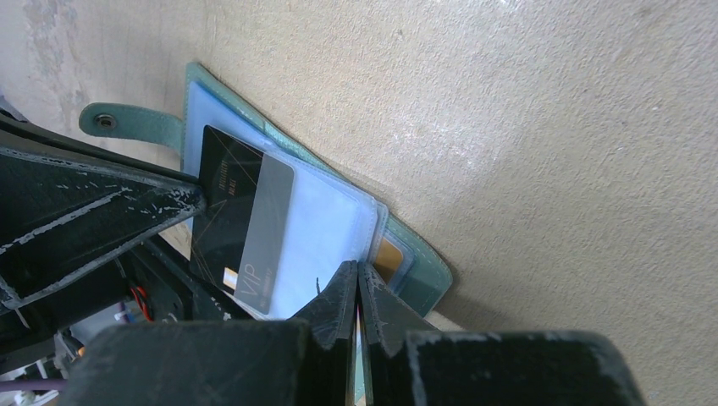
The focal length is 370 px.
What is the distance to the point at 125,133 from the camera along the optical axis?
20.0 cm

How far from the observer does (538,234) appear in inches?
4.28

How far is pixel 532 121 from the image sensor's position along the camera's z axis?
0.099 meters

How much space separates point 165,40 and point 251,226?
0.107m

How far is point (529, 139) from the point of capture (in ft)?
0.332

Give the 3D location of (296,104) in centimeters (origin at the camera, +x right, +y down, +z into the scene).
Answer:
(-2.8, -4.2, 14.8)

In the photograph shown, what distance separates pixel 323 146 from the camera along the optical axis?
148 millimetres

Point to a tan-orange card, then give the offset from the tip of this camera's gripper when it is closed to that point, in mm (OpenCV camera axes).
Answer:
[389,252], offset (11, -9, -8)

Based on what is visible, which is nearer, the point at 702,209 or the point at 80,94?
the point at 702,209

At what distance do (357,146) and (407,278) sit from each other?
53mm

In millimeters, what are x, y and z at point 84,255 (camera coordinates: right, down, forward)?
(-120, 20, 155)

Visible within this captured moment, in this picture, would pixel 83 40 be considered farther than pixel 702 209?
Yes

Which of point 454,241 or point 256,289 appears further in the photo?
point 256,289

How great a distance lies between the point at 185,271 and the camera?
10.63 inches

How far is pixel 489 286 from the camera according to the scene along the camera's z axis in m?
0.125

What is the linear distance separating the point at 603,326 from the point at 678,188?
0.147 feet

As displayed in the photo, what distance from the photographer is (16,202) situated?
0.138 metres

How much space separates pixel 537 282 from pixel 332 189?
0.261 feet
